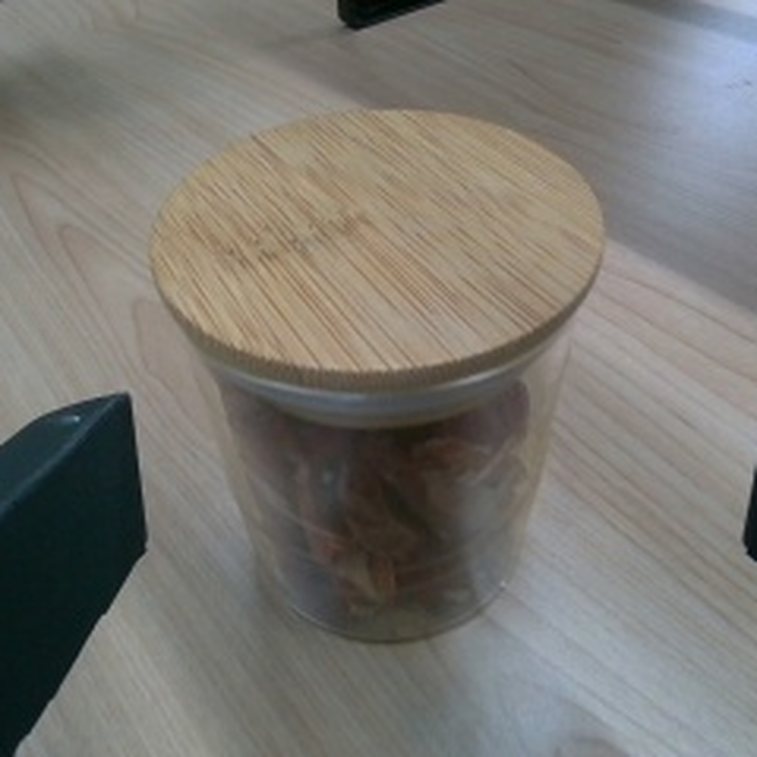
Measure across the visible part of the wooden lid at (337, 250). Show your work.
Real span ≈ 7.0 cm
Opposite edges: (152, 250), (600, 250)
Span in pixels = 600 − 152 = 448 px
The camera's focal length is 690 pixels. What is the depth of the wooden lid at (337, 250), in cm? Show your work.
Distance = focal length × real span / span in pixels = 690 × 7.0 / 448 = 10.8 cm
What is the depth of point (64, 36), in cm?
38.6
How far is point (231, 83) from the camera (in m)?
0.327
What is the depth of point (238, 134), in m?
0.296
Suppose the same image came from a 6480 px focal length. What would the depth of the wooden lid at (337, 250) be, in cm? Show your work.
Distance = focal length × real span / span in pixels = 6480 × 7.0 / 448 = 101.2 cm
